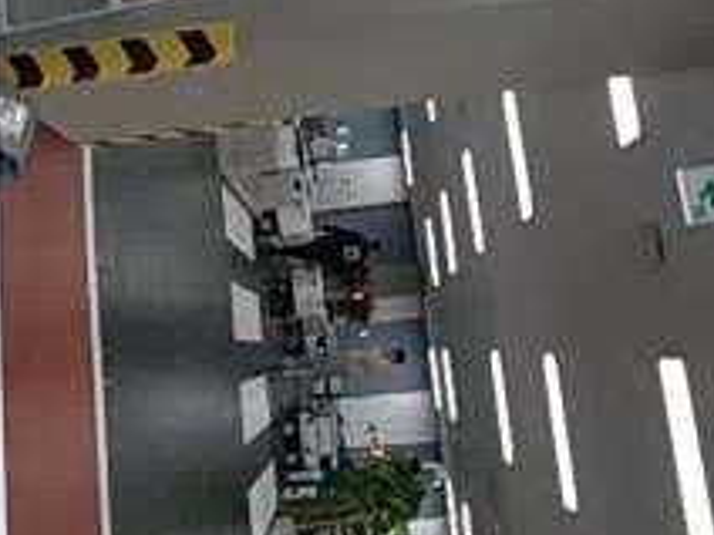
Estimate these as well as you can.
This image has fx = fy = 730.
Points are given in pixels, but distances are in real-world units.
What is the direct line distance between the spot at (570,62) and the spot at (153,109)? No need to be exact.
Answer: 152 centimeters.
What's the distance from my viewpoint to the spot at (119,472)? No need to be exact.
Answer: 323 centimeters.
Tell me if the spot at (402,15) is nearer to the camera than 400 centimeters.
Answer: Yes.
